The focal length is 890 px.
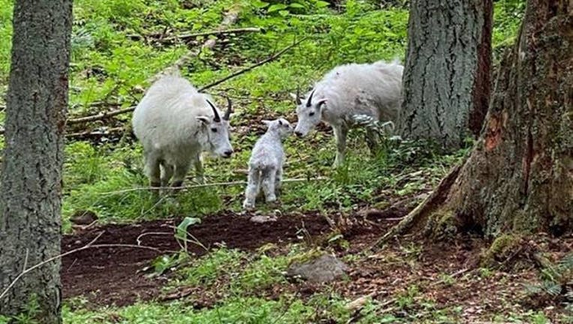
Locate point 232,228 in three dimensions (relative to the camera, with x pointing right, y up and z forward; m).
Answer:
(-0.50, -0.61, 8.14)

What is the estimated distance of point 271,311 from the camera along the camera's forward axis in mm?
5109

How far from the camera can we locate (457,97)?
31.4 ft

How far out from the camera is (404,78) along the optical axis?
9844mm

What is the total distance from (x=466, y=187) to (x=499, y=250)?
0.60 m

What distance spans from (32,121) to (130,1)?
1546 centimetres

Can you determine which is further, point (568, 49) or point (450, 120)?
point (450, 120)

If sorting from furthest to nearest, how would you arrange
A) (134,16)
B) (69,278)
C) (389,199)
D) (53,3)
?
(134,16)
(389,199)
(69,278)
(53,3)

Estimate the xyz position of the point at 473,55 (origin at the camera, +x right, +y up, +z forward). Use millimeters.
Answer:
(2032, 1152, 9617)

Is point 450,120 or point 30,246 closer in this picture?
point 30,246

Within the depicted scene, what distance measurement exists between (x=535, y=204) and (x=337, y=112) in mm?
6317

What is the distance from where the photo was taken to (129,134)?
1315cm

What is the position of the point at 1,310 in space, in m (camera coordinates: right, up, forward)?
(-1.64, -0.85, 5.07)

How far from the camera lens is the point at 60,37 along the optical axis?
4867 millimetres

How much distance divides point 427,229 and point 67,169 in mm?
7183

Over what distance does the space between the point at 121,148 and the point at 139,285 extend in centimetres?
644

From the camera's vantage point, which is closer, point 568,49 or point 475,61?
point 568,49

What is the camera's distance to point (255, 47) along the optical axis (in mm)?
17609

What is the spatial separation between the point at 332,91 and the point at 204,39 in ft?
23.6

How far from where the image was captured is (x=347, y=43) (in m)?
15.4

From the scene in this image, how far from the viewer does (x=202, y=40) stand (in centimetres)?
1797

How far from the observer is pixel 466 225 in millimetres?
5648

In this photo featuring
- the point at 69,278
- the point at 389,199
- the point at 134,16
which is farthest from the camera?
the point at 134,16
